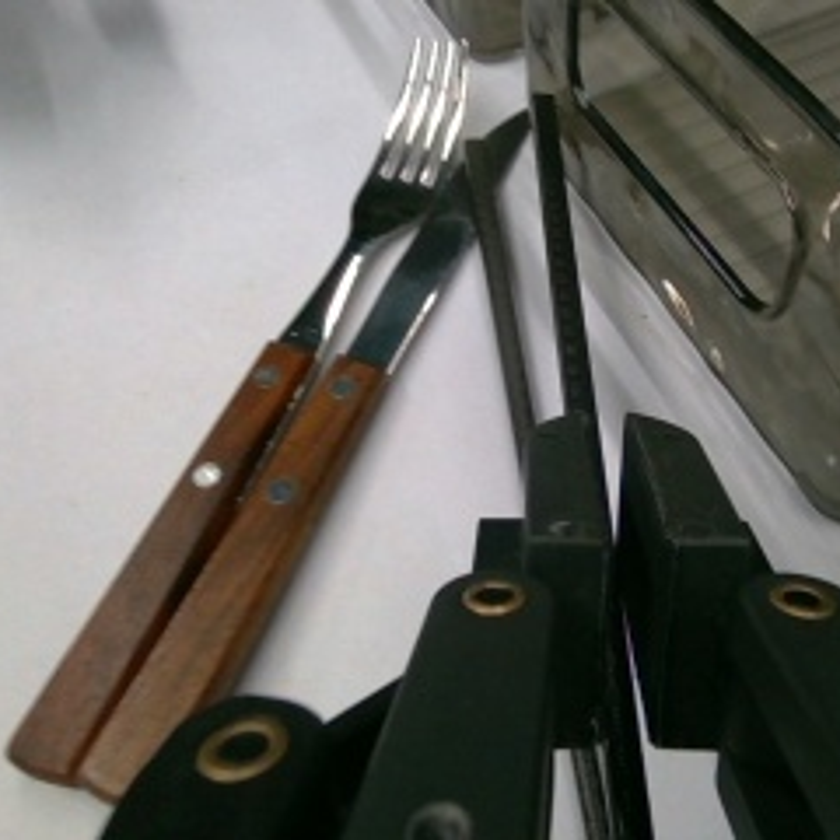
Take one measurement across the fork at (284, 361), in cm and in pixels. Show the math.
Actual size: about 20.2 cm
Edge pixels: (43, 777), (464, 54)
Apparent size = sqrt((464 - 43)^2 + (777 - 54)^2) = 837 px
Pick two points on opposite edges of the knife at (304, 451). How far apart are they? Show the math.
Actual size: about 1.5 cm
Edge pixels: (282, 438), (342, 474)
Apparent size = sqrt((342 - 282)^2 + (474 - 438)^2) = 70 px
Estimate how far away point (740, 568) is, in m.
0.072
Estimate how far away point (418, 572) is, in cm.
15.8
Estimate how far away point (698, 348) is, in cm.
18.0
